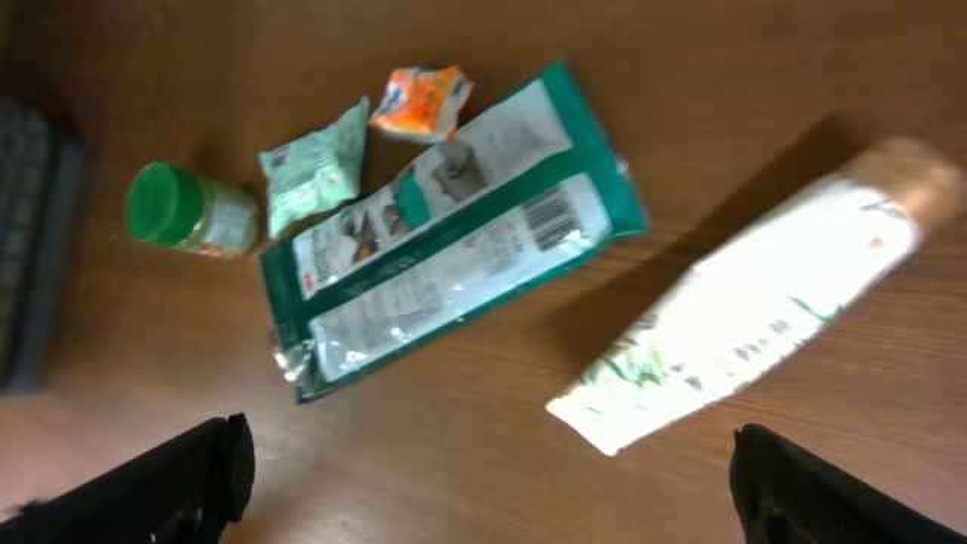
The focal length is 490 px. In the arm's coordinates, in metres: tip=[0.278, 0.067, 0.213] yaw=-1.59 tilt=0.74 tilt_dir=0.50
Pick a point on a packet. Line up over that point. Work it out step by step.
Packet: pixel (313, 166)
Spot straight below the gripper: (617, 400)
Offset right in the image ≈ -0.230 m
Offset up in the image ≈ 0.171 m
Image right, in the arm's axes = (cos(yaw), sin(yaw)) = (cos(-1.59), sin(-1.59)) = (-0.019, -1.000)
Image up, in the arm's axes = (-sin(yaw), cos(yaw)) = (1.000, -0.019)
Move = offset right × image right + offset up × image up = -0.230 × (-0.019, -1.000) + 0.171 × (1.000, -0.019) = (0.175, 0.227) m
Target = tip + move = (0.278, 0.067) + (0.175, 0.227) = (0.453, 0.294) m
Length of the move = √(0.175² + 0.227²) = 0.287 m
Lined up before moving (within 0.02 m)? 0.287 ≥ 0.02, so no
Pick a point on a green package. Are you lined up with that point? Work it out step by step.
Green package: pixel (505, 206)
Spot straight below the gripper: (617, 400)
Offset right in the image ≈ -0.074 m
Offset up in the image ≈ 0.123 m
Image right, in the arm's axes = (cos(yaw), sin(yaw)) = (cos(-1.59), sin(-1.59)) = (-0.019, -1.000)
Image up, in the arm's axes = (-sin(yaw), cos(yaw)) = (1.000, -0.019)
Move = offset right × image right + offset up × image up = -0.074 × (-0.019, -1.000) + 0.123 × (1.000, -0.019) = (0.124, 0.072) m
Target = tip + move = (0.278, 0.067) + (0.124, 0.072) = (0.402, 0.139) m
Length of the move = √(0.124² + 0.072²) = 0.143 m
Lined up (within 0.02 m)? 0.143 ≥ 0.02, so no
